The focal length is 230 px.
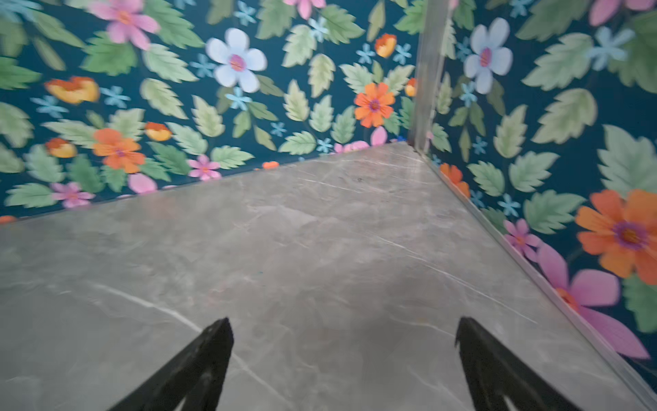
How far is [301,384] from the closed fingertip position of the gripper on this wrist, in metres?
0.166

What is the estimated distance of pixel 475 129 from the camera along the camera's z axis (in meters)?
0.393

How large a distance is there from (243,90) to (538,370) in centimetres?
52.8

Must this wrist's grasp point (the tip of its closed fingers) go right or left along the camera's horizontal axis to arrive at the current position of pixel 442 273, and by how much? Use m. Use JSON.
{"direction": "right", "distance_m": 0.120}

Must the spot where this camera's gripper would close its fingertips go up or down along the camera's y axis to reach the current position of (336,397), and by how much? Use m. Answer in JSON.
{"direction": "down", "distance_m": 0.114}

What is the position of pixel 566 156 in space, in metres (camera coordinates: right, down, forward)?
(0.257, -0.046, 0.268)

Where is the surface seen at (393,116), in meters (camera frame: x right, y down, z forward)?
(0.110, -0.171, 0.514)

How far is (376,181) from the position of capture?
418mm

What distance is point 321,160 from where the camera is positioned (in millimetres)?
480

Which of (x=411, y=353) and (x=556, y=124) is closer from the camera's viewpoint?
(x=411, y=353)

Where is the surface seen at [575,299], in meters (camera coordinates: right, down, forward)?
(0.288, 0.119, 0.288)

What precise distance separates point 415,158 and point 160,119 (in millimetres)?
477

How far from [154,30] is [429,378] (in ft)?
1.654

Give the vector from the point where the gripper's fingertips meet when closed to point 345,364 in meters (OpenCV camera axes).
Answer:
(0.002, 0.099, 0.126)

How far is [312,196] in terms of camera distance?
404 mm

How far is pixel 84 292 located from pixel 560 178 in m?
0.613

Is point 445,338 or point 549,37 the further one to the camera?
point 549,37

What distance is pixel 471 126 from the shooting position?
402 mm

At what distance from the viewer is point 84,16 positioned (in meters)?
0.319

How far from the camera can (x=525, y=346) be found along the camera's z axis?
22.2cm

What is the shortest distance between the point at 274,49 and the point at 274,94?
69mm

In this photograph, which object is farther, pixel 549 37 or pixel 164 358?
pixel 549 37

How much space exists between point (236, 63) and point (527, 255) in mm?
544

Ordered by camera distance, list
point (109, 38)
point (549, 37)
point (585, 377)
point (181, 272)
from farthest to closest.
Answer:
point (109, 38) > point (181, 272) > point (549, 37) > point (585, 377)

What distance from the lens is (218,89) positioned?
406 mm

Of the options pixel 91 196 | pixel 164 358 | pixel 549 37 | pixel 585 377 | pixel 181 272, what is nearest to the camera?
pixel 585 377

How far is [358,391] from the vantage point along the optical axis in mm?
205
